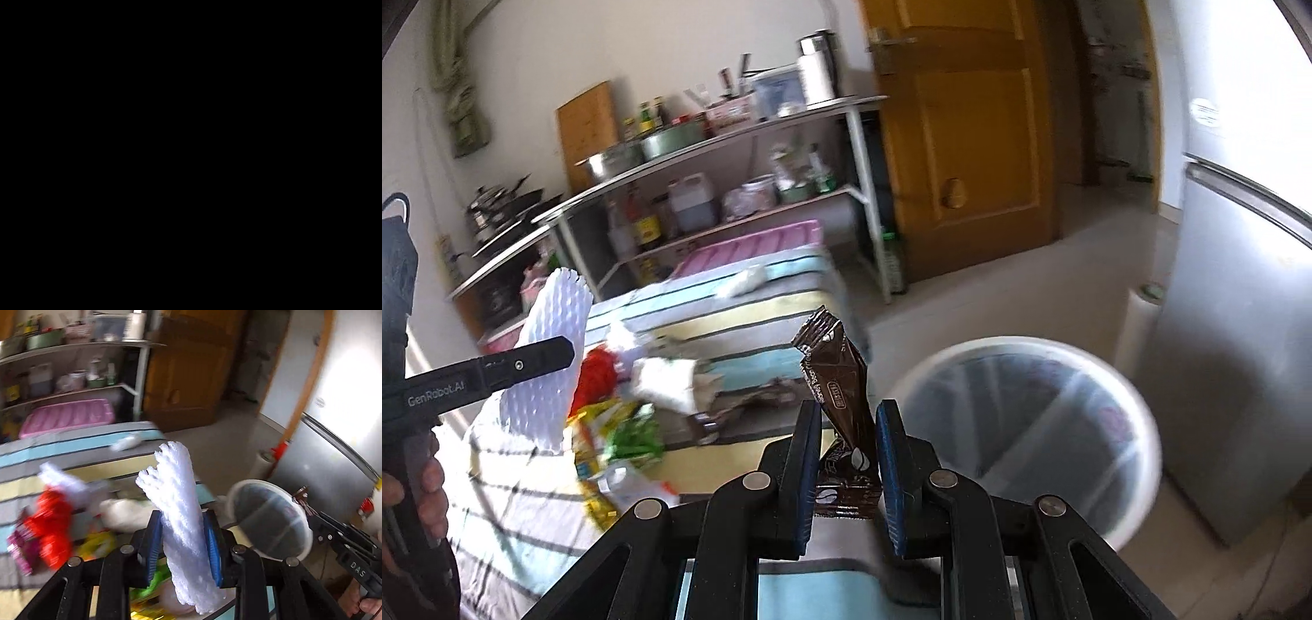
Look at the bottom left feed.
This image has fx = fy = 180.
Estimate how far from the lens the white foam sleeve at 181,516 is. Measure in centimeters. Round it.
The distance from the camera to the white foam sleeve at 181,516 is 11 centimeters.
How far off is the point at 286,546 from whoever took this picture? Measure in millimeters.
The depth of the point at 286,546 is 407 millimeters.
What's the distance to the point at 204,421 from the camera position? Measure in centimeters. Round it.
The camera sees the point at 204,421 at a depth of 173 centimeters.
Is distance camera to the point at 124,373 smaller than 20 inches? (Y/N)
N.
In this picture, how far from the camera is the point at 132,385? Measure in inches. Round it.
Along the camera's viewing axis, the point at 132,385 is 44 inches out.
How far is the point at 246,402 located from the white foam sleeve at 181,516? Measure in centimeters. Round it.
The distance of the point at 246,402 from the white foam sleeve at 181,516 is about 354 centimeters.
